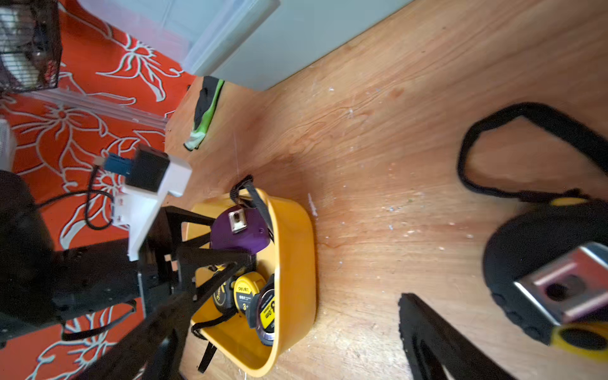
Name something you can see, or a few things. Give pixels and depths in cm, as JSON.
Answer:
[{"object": "black tape measure", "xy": [533, 263], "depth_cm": 10.1}, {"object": "purple tape measure", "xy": [240, 233], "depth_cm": 24.3}, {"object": "yellow storage box", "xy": [295, 263], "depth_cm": 20.0}]

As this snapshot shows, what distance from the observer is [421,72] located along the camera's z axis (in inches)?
6.92

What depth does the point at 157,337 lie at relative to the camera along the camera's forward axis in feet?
0.23

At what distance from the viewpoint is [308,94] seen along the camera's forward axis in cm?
27.2

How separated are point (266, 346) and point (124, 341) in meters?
0.19

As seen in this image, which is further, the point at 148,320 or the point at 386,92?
the point at 386,92

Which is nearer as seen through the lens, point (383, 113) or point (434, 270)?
point (434, 270)

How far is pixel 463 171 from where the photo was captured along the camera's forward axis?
148 millimetres

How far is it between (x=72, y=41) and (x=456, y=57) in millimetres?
815

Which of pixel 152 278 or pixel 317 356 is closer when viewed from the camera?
pixel 152 278

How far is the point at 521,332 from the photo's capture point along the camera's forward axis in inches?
4.90

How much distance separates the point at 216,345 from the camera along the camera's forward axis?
24.4 cm

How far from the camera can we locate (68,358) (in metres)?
0.59

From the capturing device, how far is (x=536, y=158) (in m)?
0.13

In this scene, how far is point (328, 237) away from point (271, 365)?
0.12 metres

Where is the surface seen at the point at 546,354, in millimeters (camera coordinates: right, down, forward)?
(137, 87, 117)

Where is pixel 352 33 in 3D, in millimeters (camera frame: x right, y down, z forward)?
(55, -142, 213)

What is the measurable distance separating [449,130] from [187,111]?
68.4 centimetres
